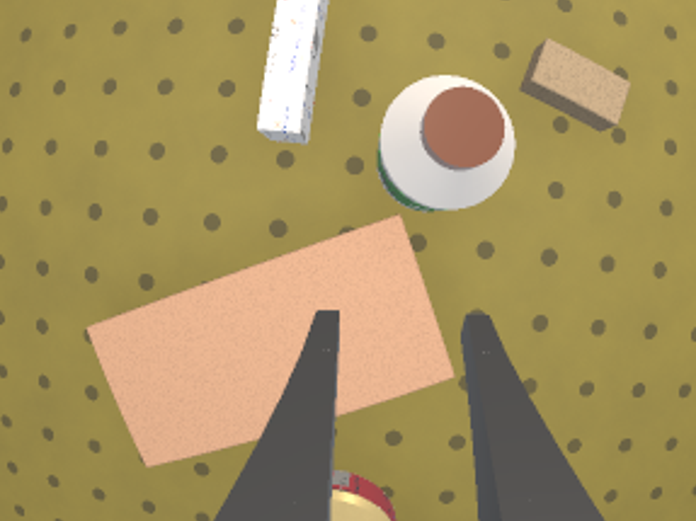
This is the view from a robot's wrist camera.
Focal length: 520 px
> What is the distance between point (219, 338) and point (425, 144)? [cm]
17 cm
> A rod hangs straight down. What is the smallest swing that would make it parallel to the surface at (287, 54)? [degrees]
90°
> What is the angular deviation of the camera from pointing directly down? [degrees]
5°
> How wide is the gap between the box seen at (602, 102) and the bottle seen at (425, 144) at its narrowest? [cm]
4 cm
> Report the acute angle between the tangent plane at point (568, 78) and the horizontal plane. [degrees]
1°
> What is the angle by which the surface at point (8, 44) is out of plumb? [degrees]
90°
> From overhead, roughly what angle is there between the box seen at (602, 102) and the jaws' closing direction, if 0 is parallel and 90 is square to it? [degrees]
21°
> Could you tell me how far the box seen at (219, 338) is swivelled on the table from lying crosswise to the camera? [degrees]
19°
